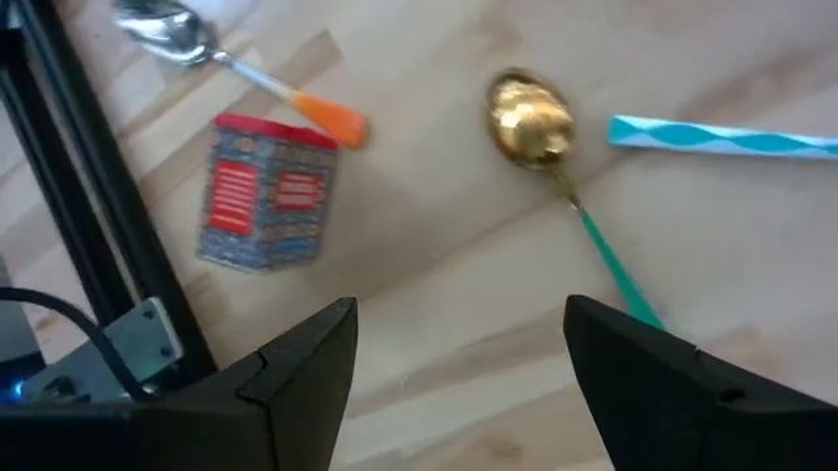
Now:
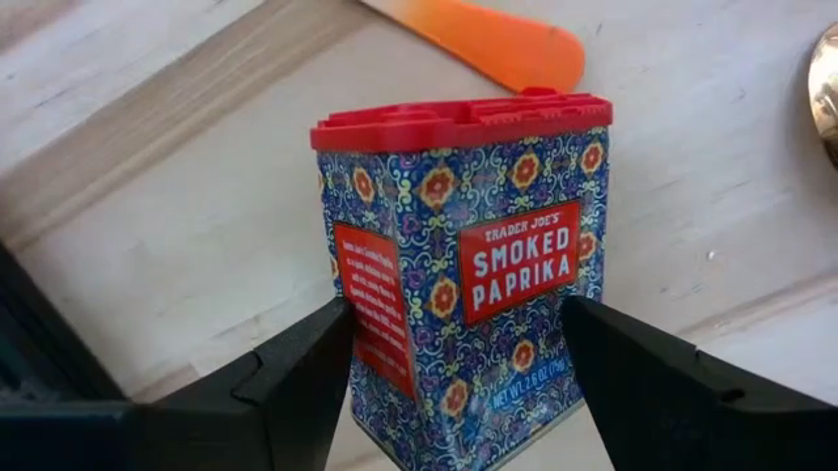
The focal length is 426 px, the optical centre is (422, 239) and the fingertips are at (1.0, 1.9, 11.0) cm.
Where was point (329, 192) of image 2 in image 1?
[221, 146]
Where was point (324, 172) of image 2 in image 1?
[221, 137]
